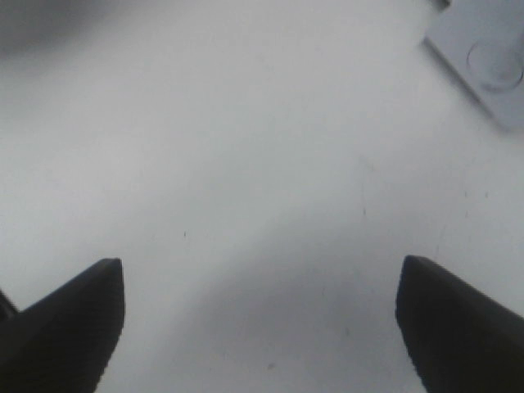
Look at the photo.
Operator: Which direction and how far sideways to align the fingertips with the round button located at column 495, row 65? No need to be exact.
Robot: 15 centimetres right
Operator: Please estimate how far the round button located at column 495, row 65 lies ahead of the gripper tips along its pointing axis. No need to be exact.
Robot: Approx. 16 centimetres
